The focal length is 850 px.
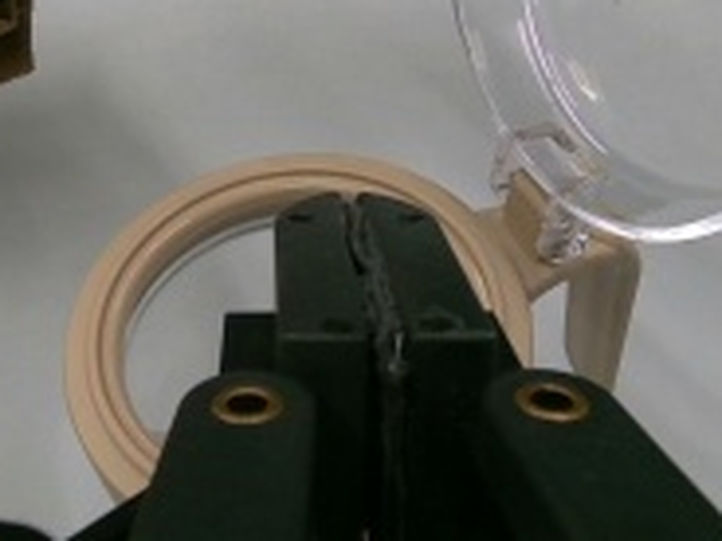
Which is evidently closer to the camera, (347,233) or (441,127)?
(347,233)

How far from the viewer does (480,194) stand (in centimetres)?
28.3

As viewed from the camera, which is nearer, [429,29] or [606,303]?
[606,303]

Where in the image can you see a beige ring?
[174, 245]

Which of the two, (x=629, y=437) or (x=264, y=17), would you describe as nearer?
(x=629, y=437)

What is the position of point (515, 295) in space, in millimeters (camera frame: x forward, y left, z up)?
(143, -25, -4)

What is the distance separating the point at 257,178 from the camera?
0.561 ft

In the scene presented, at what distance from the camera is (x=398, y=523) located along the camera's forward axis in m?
0.080

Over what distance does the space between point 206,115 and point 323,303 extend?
0.240m

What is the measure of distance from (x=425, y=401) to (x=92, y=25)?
315 millimetres

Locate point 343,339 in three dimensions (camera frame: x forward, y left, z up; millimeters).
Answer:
(79, 2, -6)

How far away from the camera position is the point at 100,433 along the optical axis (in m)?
0.140

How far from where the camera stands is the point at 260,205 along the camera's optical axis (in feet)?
0.560

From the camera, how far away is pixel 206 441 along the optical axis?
67 millimetres

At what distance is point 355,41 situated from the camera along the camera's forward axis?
1.088 ft

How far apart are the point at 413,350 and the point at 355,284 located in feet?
0.047

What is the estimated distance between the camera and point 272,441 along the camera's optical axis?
6.7cm

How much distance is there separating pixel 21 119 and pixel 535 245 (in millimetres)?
232
